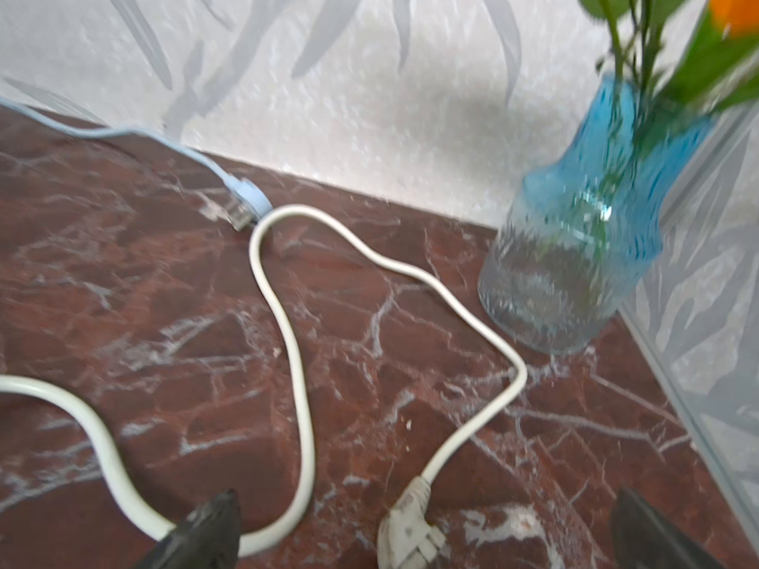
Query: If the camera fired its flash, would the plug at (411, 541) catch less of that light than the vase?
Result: No.
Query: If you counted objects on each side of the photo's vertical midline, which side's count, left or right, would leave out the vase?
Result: Left.
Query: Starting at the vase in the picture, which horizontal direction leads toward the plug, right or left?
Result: Left.
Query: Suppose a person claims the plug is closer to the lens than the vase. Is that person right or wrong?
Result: Right.
